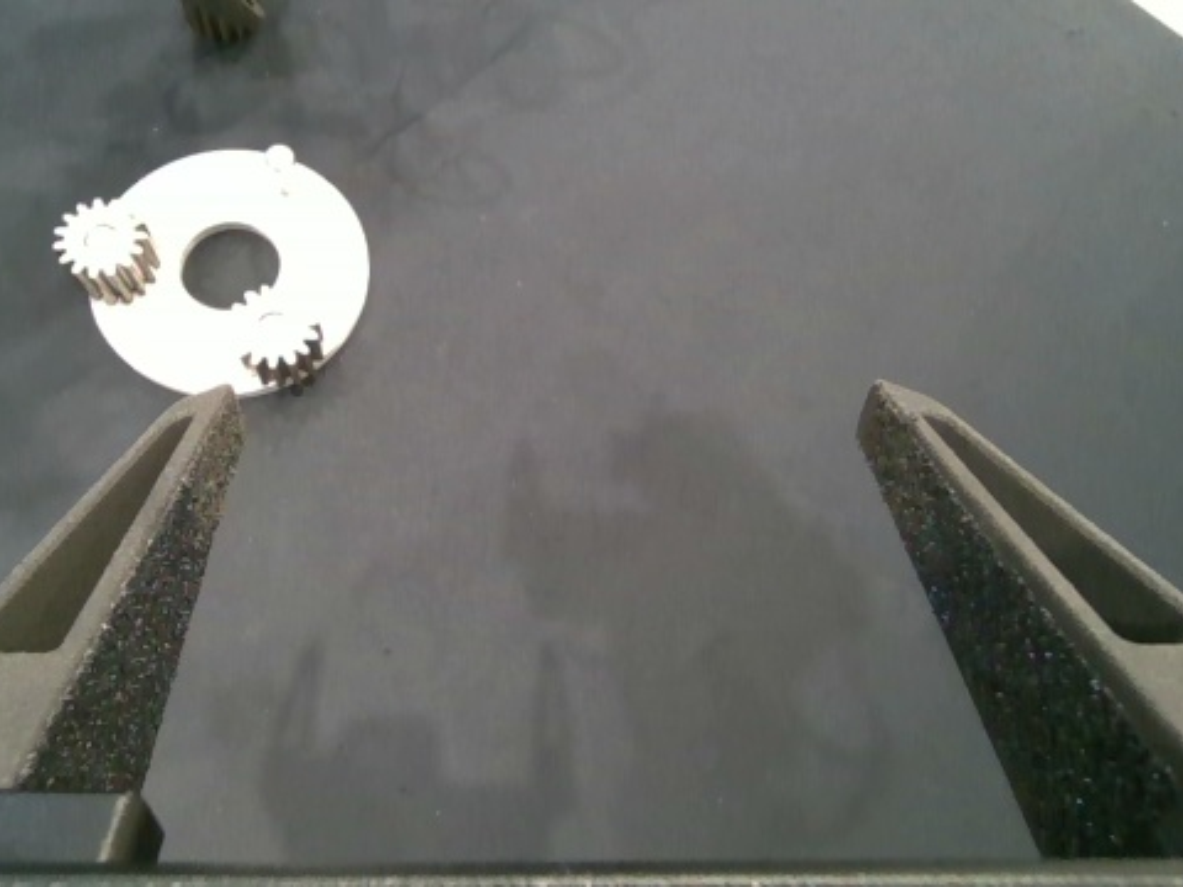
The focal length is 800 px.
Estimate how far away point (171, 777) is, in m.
0.338
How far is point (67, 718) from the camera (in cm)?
7.4
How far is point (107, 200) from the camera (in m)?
0.416
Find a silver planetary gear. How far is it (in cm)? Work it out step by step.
Location: (102, 237)
Edges: (76, 212), (142, 289)
Size in pixels = √((142 − 76)² + (289 − 212)²) = 101 px
True size ≈ 4.7 cm
Depth = focal length × true size ÷ size in pixels = 800 × 4.7 ÷ 101 = 37.2 cm
